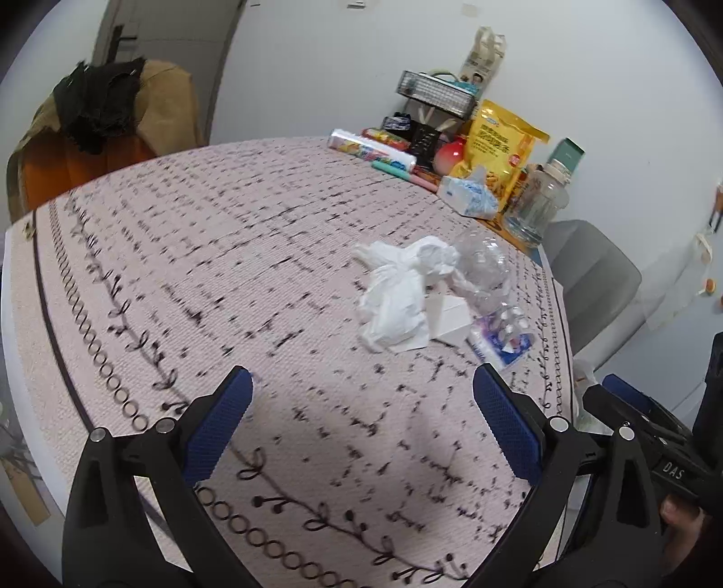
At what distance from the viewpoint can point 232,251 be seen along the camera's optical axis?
231 mm

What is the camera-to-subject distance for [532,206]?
1.824 ft

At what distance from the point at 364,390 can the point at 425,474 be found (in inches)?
2.83

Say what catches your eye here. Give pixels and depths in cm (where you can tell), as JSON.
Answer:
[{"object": "crushed clear plastic bottle", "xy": [485, 271]}, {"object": "table", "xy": [180, 280], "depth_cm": 18.7}, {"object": "blue-and-white tissue packet", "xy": [499, 341], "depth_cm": 24.2}, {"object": "small white carton", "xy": [449, 319], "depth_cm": 23.0}]

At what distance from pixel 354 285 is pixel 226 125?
1.73 metres

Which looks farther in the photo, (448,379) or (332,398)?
(448,379)

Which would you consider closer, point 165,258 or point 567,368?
point 165,258

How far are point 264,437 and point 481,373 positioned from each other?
0.12 meters

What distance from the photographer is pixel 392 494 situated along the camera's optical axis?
130 millimetres

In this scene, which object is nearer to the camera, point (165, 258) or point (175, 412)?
point (175, 412)

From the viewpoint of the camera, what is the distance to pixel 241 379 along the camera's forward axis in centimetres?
10.2

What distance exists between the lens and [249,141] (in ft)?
1.55

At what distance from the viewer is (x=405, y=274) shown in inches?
8.34

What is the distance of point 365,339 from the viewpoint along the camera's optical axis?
202mm

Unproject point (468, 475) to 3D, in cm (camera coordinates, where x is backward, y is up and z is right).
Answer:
(-15.1, -12.8, 7.5)

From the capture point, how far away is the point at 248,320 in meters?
0.19

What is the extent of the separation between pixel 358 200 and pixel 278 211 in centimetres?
14.2

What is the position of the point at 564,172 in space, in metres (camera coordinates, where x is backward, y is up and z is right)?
(-0.485, 0.278, 0.482)
